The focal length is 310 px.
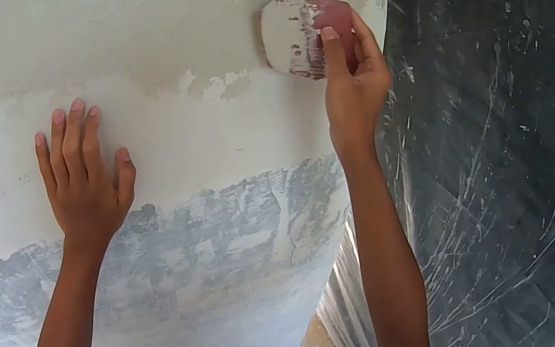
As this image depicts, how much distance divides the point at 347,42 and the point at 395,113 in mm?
276

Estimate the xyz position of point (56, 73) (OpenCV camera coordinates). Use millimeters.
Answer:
(-204, -100, 231)

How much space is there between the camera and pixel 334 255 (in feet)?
2.164

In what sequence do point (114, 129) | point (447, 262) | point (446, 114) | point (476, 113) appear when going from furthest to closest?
point (447, 262)
point (446, 114)
point (476, 113)
point (114, 129)

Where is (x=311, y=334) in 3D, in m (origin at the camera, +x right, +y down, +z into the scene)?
(0.233, 0.903, 1.621)

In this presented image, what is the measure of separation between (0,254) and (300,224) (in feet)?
1.555

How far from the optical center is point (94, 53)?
0.799ft

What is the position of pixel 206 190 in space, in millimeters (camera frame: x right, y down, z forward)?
(-92, 22, 401)

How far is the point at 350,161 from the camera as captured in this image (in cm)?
31.9

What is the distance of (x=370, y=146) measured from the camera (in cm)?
31.2

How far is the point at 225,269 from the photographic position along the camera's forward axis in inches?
19.96

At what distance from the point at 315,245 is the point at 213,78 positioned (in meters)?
0.393

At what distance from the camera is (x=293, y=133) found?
42.5 centimetres

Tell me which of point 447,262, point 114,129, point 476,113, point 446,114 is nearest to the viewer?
point 114,129

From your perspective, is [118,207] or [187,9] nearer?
[187,9]

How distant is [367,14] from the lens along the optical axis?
0.373m

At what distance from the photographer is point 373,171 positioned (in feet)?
1.032

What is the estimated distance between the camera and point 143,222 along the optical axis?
376 millimetres

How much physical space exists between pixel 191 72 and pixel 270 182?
0.655ft

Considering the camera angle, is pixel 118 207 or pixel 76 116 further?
pixel 118 207

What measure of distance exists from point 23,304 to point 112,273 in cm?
16.9

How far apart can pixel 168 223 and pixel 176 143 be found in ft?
0.388
